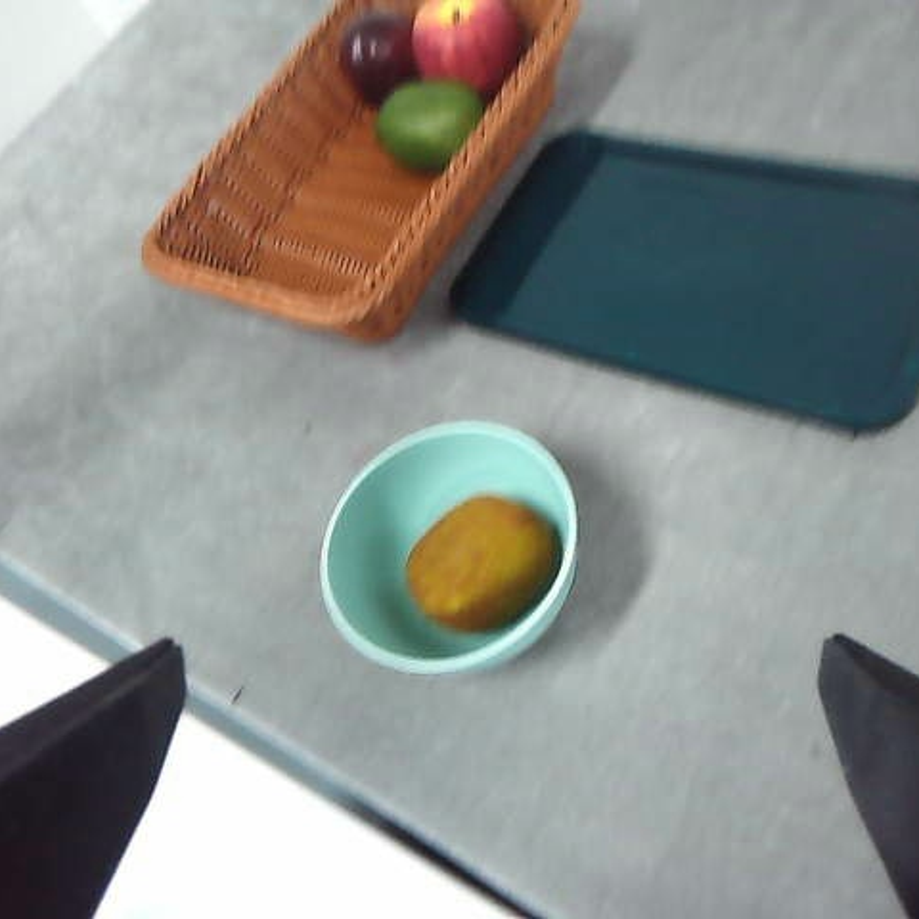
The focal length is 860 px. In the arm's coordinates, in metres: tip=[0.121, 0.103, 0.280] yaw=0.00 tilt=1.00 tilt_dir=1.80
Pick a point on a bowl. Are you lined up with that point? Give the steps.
Bowl: at (376, 519)
Going straight down, the gripper lands at: (731, 896)
Offset right in the image ≈ -0.149 m
Offset up in the image ≈ 0.172 m
Image right, in the arm's axes = (cos(yaw), sin(yaw)) = (cos(0.00), sin(0.00)) = (1.000, 0.000)
Image up, in the arm's axes = (-sin(yaw), cos(yaw)) = (0.000, 1.000)
Move = offset right * image right + offset up * image up = -0.149 * (1.000, 0.000) + 0.172 * (0.000, 1.000) = (-0.149, 0.172) m
Target = tip + move = (0.121, 0.103) + (-0.149, 0.172) = (-0.028, 0.275) m
Distance to move = sqrt((-0.149)^2 + 0.172^2) = 0.228 m
Lined up (within 0.02 m)? 0.228 >= 0.02, so no
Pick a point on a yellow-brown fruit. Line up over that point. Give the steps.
Yellow-brown fruit: at (483, 560)
Going straight down, the gripper lands at: (731, 896)
Offset right in the image ≈ -0.087 m
Offset up in the image ≈ 0.135 m
Image right, in the arm's axes = (cos(yaw), sin(yaw)) = (cos(0.00), sin(0.00)) = (1.000, 0.000)
Image up, in the arm's axes = (-sin(yaw), cos(yaw)) = (0.000, 1.000)
Move = offset right * image right + offset up * image up = -0.087 * (1.000, 0.000) + 0.135 * (0.000, 1.000) = (-0.087, 0.135) m
Target = tip + move = (0.121, 0.103) + (-0.087, 0.135) = (0.034, 0.238) m
Distance to move = sqrt((-0.087)^2 + 0.135^2) = 0.161 m
Lined up already (within 0.02 m)? 0.161 >= 0.02, so no
